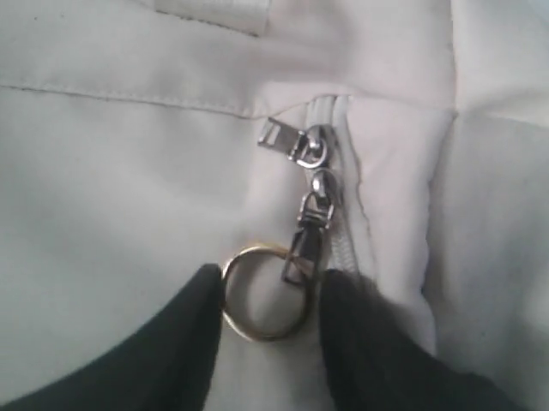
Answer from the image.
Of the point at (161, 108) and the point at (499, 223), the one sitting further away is the point at (161, 108).
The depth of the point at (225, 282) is 10.4 centimeters.
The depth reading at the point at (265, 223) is 12.2 centimeters.
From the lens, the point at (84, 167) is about 13.5 centimeters away.
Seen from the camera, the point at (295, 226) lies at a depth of 11.9 centimeters.
